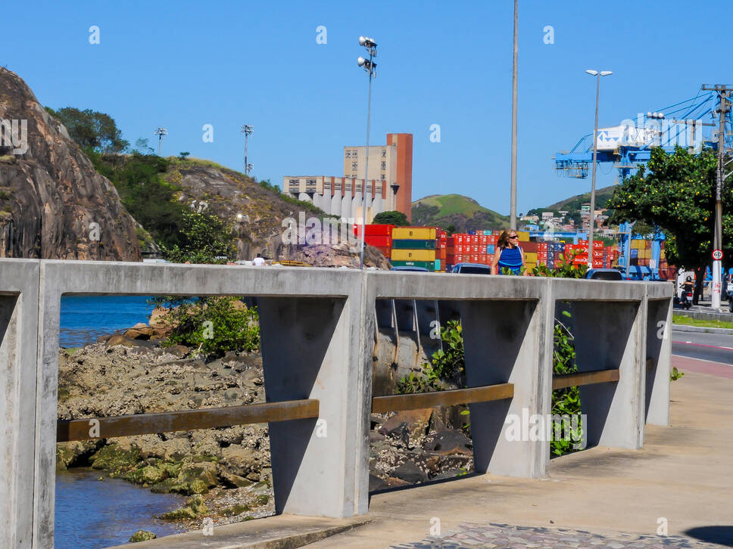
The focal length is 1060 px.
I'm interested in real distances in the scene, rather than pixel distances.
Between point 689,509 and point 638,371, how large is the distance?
112 inches

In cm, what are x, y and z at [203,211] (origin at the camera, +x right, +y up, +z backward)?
(-633, 245, -4076)

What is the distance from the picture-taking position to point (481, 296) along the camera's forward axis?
258 inches

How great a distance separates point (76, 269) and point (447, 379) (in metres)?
8.17

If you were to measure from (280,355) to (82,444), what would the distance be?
32.1 feet

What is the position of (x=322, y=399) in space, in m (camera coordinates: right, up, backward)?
(-0.23, -0.67, -5.63)

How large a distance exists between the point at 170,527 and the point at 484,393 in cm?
539

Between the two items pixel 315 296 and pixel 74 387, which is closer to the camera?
pixel 315 296

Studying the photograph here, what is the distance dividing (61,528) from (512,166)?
73.9 ft

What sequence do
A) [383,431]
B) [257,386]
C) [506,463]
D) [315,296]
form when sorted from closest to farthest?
[315,296] < [506,463] < [383,431] < [257,386]

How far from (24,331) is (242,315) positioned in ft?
72.9

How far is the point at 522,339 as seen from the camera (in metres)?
7.31

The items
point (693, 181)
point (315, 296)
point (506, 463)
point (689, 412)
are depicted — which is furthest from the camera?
point (693, 181)

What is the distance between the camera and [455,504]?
618 centimetres

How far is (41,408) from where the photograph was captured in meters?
4.13

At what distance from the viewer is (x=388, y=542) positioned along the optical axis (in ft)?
16.6

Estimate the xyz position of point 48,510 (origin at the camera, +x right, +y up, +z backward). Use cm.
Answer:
(-127, -94, -416)

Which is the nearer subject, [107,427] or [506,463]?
[107,427]

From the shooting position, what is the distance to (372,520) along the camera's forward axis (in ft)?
18.3

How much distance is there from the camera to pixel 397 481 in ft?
36.7

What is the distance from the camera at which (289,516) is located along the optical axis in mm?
5656

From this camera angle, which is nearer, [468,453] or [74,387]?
[468,453]

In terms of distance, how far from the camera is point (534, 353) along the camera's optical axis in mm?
7217
